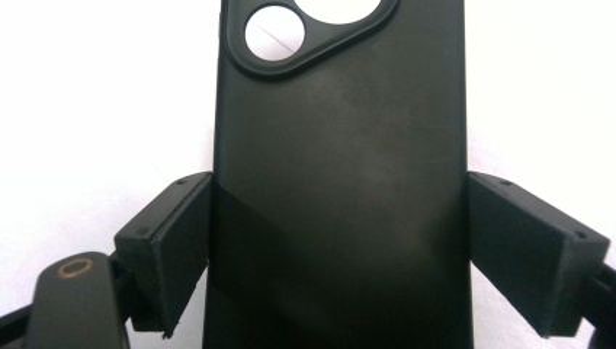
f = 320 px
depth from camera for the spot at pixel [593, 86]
15.0cm
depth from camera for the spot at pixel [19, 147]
16.2cm
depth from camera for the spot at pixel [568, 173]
13.9cm
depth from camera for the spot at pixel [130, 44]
17.6cm
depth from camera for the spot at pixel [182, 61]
17.0cm
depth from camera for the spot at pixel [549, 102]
14.9cm
